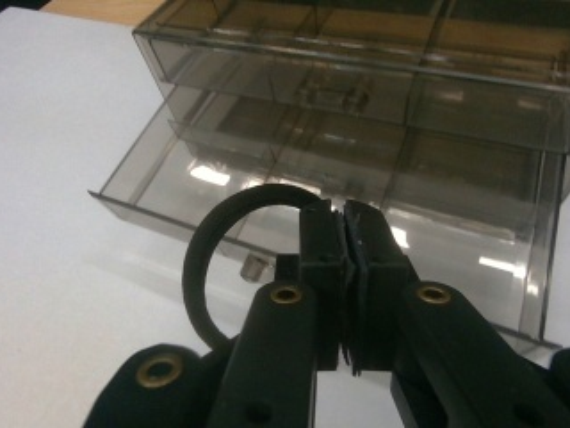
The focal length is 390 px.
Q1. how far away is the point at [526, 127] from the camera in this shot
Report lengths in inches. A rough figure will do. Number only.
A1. 6

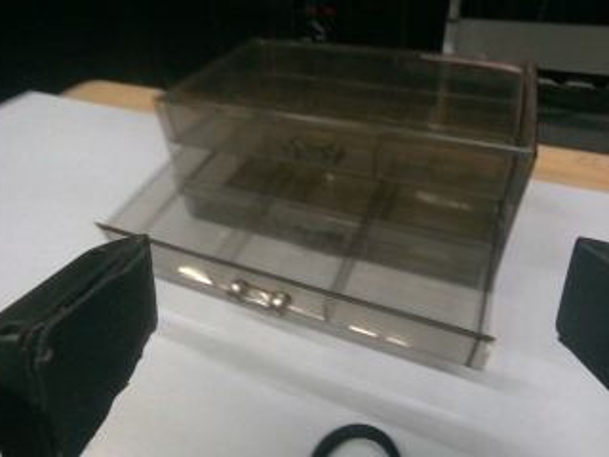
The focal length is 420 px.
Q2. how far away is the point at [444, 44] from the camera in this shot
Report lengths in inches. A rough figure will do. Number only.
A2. 62

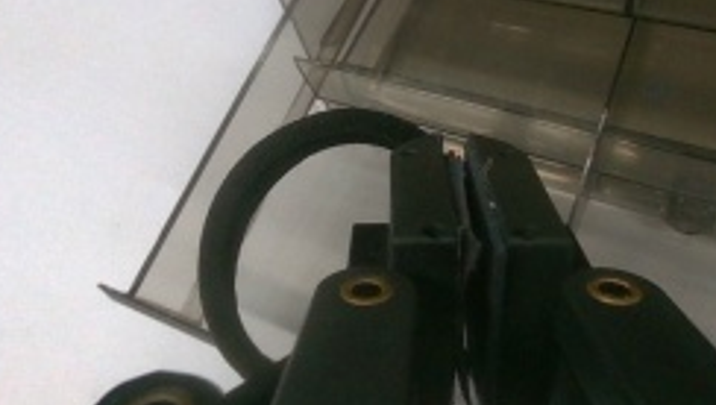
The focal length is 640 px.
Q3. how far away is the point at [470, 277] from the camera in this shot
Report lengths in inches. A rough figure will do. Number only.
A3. 3

